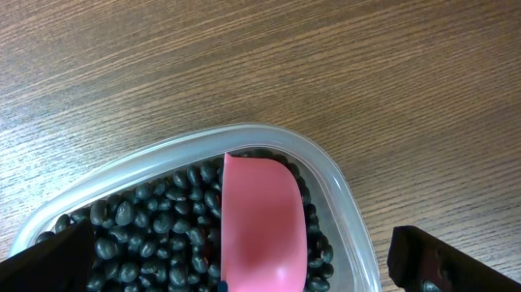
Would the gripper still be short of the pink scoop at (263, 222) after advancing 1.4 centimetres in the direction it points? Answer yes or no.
yes

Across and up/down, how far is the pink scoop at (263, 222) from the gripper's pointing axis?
0.7 centimetres to the right / 2.1 centimetres down

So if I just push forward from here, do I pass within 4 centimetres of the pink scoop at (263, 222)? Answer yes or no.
yes

